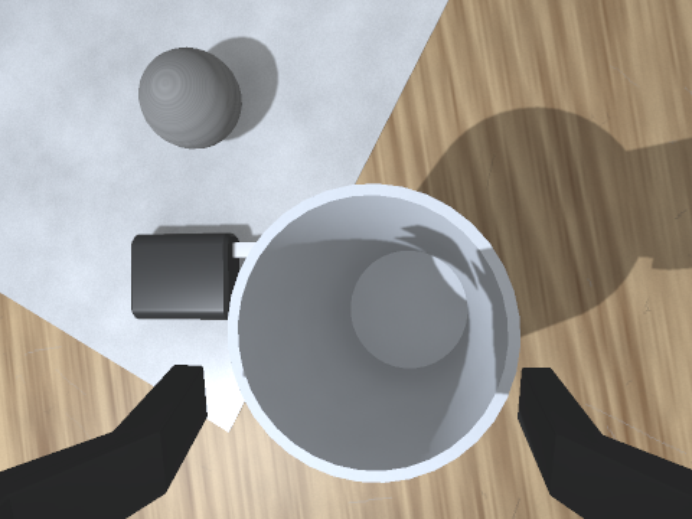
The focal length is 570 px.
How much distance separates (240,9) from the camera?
0.25 metres

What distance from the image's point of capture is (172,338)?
258mm

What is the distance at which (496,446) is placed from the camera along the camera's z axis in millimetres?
225

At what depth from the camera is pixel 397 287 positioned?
0.761ft

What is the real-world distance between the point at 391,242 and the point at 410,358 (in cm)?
5.0

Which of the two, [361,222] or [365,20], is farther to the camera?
[365,20]

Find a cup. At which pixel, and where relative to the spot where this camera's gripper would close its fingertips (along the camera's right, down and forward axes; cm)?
(374, 333), offset (0.8, -0.1, 9.9)

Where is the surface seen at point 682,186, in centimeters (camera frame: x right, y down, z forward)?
(13.0, -2.8, 21.1)

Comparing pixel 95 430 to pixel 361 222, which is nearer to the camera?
pixel 361 222

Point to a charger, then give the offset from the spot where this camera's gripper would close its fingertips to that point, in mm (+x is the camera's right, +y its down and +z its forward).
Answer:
[185, 274], offset (-71, -25, 107)

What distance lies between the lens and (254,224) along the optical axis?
9.85 inches

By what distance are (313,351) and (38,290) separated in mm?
155

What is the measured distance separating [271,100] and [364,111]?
42 mm

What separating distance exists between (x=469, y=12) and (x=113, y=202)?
17.8 centimetres

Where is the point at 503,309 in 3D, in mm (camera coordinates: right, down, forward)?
(40, 13, 141)

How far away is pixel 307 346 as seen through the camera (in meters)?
0.19

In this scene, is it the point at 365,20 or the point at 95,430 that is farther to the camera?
the point at 95,430

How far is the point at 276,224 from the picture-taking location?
0.15 meters

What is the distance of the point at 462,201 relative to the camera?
230 mm

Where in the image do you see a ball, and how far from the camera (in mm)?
(189, 98), 217 mm
